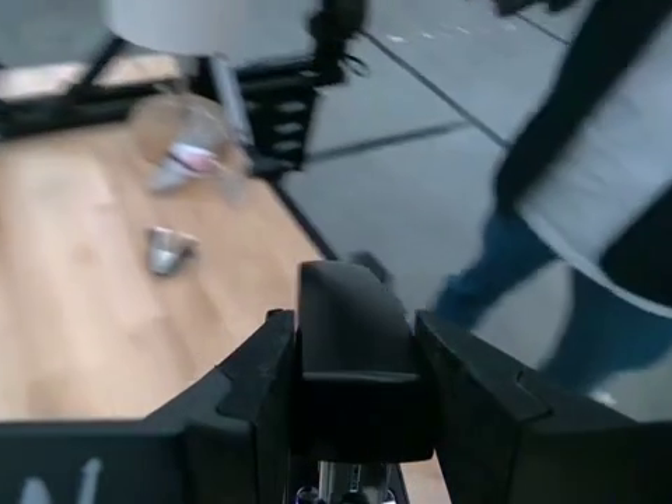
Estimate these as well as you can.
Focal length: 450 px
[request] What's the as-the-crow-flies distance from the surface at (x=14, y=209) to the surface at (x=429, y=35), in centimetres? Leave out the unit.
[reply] 353
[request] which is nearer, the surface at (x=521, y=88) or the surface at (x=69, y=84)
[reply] surface at (x=69, y=84)
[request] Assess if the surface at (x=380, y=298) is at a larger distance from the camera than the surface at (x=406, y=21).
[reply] No.
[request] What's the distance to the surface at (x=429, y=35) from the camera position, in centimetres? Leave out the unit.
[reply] 348
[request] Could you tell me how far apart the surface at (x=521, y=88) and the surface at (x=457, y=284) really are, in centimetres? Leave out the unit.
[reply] 258
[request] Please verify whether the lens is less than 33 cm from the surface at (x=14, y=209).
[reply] No.
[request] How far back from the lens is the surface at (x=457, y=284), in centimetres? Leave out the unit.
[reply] 110
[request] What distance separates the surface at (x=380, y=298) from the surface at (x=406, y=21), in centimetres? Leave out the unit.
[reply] 393
